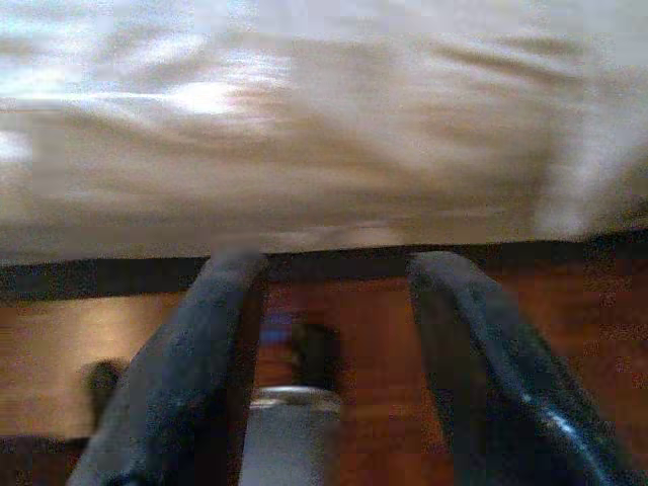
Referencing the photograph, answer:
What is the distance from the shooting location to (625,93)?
218 mm

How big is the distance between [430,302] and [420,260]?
0.01 meters

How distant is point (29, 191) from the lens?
266 millimetres

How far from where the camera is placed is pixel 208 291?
0.07 metres

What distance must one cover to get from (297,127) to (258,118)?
2.6 centimetres

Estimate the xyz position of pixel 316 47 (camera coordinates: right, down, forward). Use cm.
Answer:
(-0.3, -12.9, 26.8)

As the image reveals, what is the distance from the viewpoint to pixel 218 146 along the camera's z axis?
0.877ft

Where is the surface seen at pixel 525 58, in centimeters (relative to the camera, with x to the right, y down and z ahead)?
(13.3, -11.9, 25.9)

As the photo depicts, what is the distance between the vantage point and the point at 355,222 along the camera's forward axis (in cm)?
35.5

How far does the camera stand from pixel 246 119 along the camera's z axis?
0.864 feet

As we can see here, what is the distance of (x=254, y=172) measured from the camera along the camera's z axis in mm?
281

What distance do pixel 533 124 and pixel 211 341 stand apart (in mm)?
279

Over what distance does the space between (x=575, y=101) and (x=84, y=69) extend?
30.6 cm

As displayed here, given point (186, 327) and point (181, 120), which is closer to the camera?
point (186, 327)

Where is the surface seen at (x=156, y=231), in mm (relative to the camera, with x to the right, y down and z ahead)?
(-129, -7, 317)

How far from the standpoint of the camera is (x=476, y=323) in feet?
0.22

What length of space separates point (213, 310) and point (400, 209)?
11.15 inches

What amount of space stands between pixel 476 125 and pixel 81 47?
0.873 feet

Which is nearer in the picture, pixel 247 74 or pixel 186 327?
pixel 186 327

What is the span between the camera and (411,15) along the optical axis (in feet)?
0.90
